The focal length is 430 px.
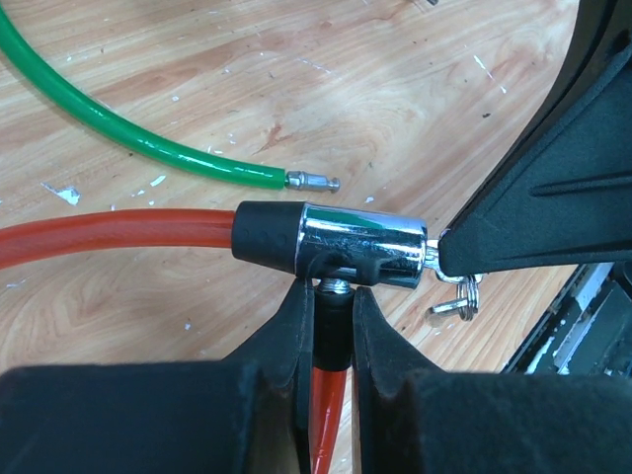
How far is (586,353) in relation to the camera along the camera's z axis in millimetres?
291

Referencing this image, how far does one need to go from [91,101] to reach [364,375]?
0.697 ft

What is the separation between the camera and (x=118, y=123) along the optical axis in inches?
8.68

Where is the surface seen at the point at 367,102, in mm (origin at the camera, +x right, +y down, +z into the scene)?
(37, -95, 301)

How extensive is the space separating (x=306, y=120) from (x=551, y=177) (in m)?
0.178

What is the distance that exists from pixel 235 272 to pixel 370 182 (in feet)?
0.352

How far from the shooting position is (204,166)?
22.9 centimetres

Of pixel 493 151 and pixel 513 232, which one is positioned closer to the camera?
pixel 513 232

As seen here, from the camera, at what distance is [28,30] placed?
0.765 feet

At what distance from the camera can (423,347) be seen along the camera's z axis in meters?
0.249

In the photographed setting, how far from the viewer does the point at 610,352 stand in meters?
0.299

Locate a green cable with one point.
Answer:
(110, 118)

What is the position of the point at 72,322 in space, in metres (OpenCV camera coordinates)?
(-0.108, 0.038, 0.193)

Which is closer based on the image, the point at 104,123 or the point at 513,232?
the point at 513,232

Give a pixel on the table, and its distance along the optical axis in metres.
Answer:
(209, 59), 0.266 metres

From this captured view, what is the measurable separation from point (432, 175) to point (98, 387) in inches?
11.28

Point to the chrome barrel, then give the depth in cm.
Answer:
[360, 246], 12.7 cm

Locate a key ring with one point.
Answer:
(461, 297)

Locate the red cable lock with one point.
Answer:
[61, 242]

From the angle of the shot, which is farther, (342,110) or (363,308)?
(342,110)

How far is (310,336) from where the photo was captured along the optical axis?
97 millimetres

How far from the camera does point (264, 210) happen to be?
13.3cm
